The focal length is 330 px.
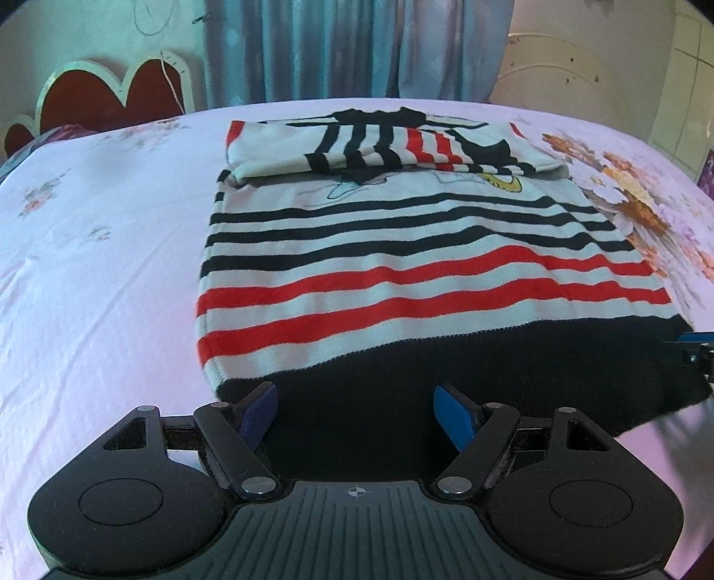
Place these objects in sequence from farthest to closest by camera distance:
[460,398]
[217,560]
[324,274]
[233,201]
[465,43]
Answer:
[465,43]
[233,201]
[324,274]
[460,398]
[217,560]

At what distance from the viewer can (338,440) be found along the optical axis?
0.465ft

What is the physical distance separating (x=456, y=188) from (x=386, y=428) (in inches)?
10.01

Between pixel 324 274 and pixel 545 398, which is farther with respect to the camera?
pixel 324 274

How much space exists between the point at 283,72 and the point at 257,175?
135.4 centimetres

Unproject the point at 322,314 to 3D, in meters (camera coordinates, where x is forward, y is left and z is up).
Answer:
(0.190, 0.020, -0.006)

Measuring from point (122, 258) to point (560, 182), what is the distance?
1.647ft

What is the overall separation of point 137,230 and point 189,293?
0.122 m

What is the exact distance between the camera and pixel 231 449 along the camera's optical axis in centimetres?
7.3

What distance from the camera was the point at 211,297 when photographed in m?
0.193

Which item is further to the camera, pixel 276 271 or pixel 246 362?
pixel 276 271

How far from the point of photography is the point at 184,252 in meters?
0.246

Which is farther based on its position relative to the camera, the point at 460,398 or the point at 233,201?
the point at 233,201

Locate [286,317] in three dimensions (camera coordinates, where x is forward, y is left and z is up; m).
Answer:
(0.188, 0.040, -0.007)

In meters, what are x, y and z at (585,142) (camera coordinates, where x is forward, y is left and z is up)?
(0.506, -0.471, 0.335)

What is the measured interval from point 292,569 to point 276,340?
0.468 feet

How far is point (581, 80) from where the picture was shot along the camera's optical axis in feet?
4.464

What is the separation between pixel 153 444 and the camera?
6.7cm

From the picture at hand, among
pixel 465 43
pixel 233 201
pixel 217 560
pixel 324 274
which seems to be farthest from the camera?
pixel 465 43

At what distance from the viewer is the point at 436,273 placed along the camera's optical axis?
220mm

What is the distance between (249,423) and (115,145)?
56.9 centimetres

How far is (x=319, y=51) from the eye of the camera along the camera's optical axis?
119.9cm

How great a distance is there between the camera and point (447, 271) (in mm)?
221
